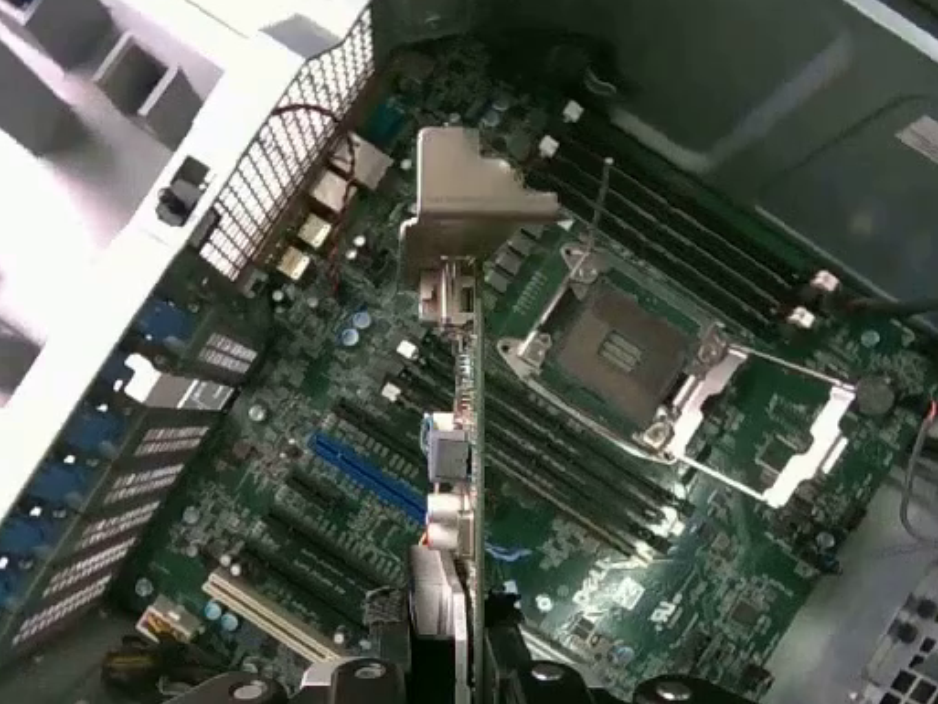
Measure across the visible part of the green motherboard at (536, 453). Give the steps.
Actual size ≈ 29.6 cm
Endpoints: (271, 306), (804, 602)
Size in the image = √((804 - 271)² + (602 - 306)²) = 610 px
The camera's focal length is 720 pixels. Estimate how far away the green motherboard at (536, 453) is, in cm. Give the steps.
Distance = focal length × actual size / size in the image = 720 × 29.6 / 610 = 34.9 cm
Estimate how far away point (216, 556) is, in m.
0.34
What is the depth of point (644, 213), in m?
0.35
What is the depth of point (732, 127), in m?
0.30
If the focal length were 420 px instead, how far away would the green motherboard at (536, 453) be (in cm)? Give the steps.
Distance = focal length × actual size / size in the image = 420 × 29.6 / 610 = 20.4 cm
